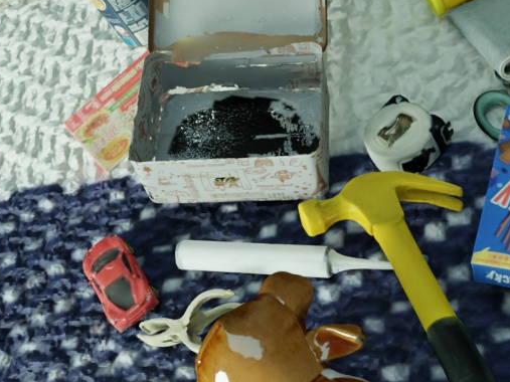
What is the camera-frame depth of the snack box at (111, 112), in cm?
96.9
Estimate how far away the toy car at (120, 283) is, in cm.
85.8
